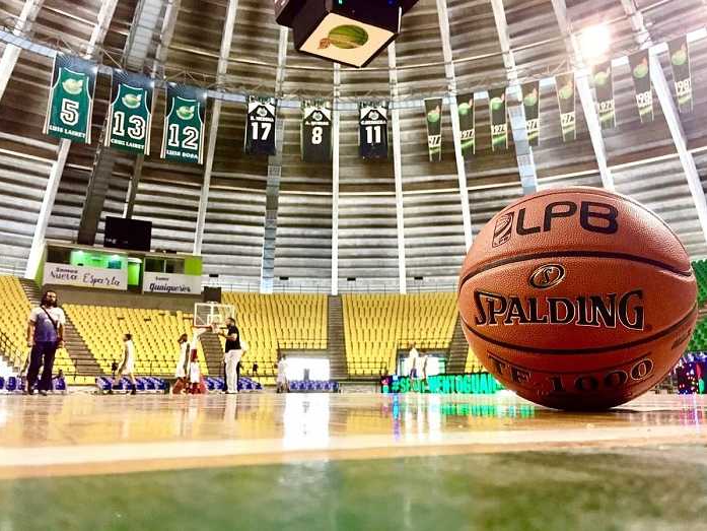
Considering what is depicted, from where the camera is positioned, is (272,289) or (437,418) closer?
(437,418)

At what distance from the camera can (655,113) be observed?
22.9 meters

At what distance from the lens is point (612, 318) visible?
119 inches

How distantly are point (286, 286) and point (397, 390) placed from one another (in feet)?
29.4

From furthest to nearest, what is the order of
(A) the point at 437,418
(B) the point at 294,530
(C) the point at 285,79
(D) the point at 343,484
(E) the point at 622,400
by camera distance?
(C) the point at 285,79, (E) the point at 622,400, (A) the point at 437,418, (D) the point at 343,484, (B) the point at 294,530

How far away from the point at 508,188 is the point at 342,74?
8248mm

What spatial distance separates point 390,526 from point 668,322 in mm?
3013

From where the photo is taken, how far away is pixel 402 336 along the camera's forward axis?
87.5ft

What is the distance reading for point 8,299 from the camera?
22943mm

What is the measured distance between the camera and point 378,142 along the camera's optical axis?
21219 millimetres

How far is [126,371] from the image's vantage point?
15.7 m

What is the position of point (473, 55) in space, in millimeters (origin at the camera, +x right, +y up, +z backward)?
(4489, 7874, -23129)

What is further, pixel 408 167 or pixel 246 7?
pixel 408 167

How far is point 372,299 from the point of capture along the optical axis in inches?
1104

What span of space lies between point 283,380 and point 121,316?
8.68 metres

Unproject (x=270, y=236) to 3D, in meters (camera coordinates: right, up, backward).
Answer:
(-3.63, 1.28, -26.92)

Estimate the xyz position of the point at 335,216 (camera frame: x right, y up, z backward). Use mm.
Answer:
(-802, 2138, -27077)

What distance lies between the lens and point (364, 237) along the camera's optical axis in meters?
27.6

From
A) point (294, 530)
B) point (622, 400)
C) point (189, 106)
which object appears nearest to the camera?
point (294, 530)

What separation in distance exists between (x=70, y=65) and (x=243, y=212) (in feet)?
32.0

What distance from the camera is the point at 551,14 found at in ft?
70.6

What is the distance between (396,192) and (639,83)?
10.7m

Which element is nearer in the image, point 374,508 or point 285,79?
point 374,508
